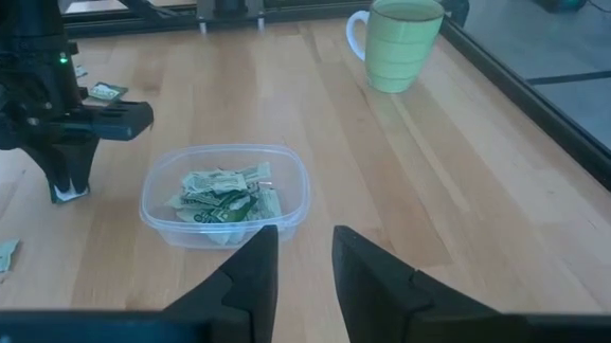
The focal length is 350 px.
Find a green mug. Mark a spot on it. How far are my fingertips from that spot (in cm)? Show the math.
Where the fingertips would meet: at (304, 248), depth ~ 10.9 cm
Green mug: at (402, 21), depth ~ 39.8 cm
Ahead = object depth - fingertip depth = 39.8 - 10.9 = 28.9 cm
Right of the fingertips ~ 14.3 cm
Down from the fingertips ~ -21.5 cm
Straight-line distance = sqrt(ahead**2 + right**2 + down**2) = sqrt(28.9**2 + 14.3**2 + (-21.5)**2) = 38.8 cm
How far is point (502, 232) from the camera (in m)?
0.318
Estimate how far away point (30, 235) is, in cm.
32.6
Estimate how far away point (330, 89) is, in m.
0.489
